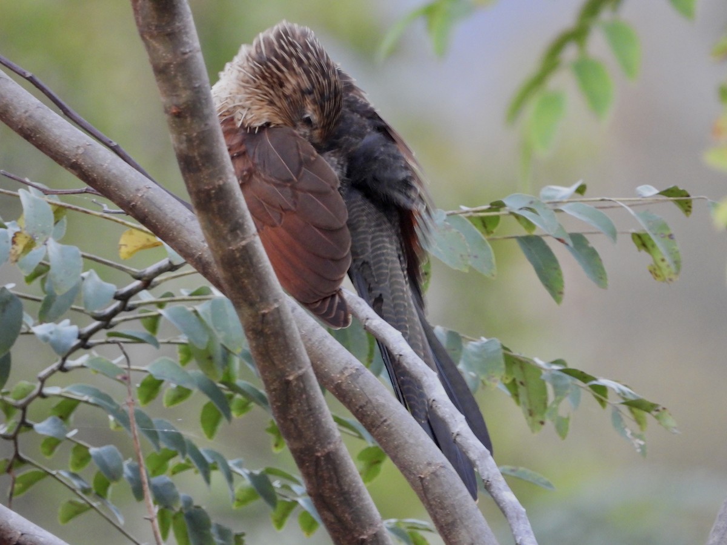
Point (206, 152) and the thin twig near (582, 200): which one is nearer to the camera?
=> Point (206, 152).
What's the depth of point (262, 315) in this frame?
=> 50.5 centimetres.
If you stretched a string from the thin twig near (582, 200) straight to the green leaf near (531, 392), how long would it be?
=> 11.4 centimetres.
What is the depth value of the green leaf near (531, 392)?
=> 68.1 centimetres.
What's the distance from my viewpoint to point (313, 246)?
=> 70.4 centimetres.
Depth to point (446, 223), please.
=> 66.9 centimetres.
